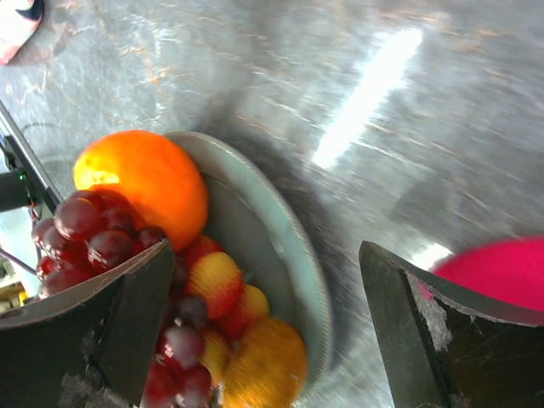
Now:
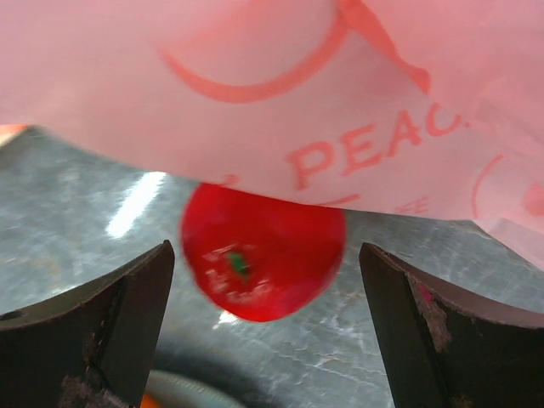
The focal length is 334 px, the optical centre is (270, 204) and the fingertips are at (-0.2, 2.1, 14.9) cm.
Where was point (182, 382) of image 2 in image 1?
[211, 140]
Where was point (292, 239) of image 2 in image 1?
out of view
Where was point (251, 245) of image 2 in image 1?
out of view
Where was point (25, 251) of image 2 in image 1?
[131, 41]
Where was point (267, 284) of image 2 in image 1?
out of view
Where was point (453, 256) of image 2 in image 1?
out of view
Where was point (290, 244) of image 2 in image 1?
out of view
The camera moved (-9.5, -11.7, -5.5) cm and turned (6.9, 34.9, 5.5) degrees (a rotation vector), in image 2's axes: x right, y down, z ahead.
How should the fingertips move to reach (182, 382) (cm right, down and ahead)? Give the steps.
Same point in image 1: (211, 140)
Lens distortion: small
With the camera's turn undone = (211, 140) rotated by (-6.9, -34.9, -5.5) degrees = (-66, 186)
Shift in x = -66 - 182 = -248 px
Pixels from centre = -66 - 270 = -336 px
Depth = (focal length * move right - pixels from centre * move ahead) / shift = (334 * (-9.5) - (-336) * (-5.5)) / (-248) = (-3173 - 1848) / (-248) = -5021 / (-248) = 20.2 cm
Right of the camera ~ -5.4 cm
Down from the camera ~ 10.9 cm
From the fingertips = (right, down, depth) - fingertips = (-5.4, 10.9, 20.2) - (-0.2, 2.1, 14.9) = (-5.2, 8.8, 5.3) cm
Would closing now pinch that exact spot? no
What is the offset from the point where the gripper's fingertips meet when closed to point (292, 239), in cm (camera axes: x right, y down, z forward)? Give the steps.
Same point in image 1: out of view, so can't triangulate
Estimated depth ~ 14.1 cm
Right of the camera = (x - centre x) * depth / focal length = (292 - 270) * 14.1 / 334 = 0.9 cm
Down from the camera = (y - centre y) * depth / focal length = (239 - 204) * 14.1 / 334 = 1.5 cm
From the fingertips = (right, down, depth) - fingertips = (0.9, 1.5, 14.1) - (-0.2, 2.1, 14.9) = (1.1, -0.6, -0.8) cm
Would closing now pinch that exact spot? maybe
